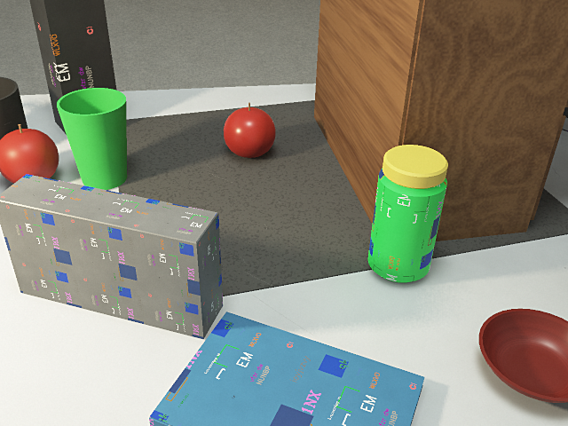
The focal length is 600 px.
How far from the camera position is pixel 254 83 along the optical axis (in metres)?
2.794

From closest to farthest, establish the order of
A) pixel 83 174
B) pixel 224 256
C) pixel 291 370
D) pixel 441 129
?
1. pixel 291 370
2. pixel 441 129
3. pixel 224 256
4. pixel 83 174

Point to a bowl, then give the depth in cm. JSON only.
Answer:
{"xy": [528, 352], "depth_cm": 50.1}

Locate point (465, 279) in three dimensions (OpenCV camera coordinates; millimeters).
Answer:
(175, 64, 583)

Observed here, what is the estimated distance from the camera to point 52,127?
826 mm

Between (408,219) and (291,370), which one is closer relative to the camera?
(291,370)

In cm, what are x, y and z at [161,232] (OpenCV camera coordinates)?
(-9.4, 1.5, 46.2)

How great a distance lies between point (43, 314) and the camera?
1.739 feet

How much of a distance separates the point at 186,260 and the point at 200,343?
8.4 centimetres

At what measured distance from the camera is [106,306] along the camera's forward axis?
0.524 m

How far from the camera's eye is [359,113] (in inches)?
25.93

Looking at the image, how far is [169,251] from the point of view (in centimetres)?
46.5

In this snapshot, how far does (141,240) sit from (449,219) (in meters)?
0.316

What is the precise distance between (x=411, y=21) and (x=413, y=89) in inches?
2.21

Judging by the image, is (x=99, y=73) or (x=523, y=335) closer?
(x=523, y=335)

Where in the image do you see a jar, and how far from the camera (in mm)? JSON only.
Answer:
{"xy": [407, 212], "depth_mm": 522}

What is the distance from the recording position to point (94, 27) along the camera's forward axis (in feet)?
2.415

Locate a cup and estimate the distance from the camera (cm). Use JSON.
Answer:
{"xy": [97, 135], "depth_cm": 64.8}

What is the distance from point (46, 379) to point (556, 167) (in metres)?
0.636

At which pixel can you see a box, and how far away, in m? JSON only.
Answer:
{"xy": [114, 253], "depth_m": 0.484}

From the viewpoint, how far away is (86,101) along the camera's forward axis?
0.691 metres
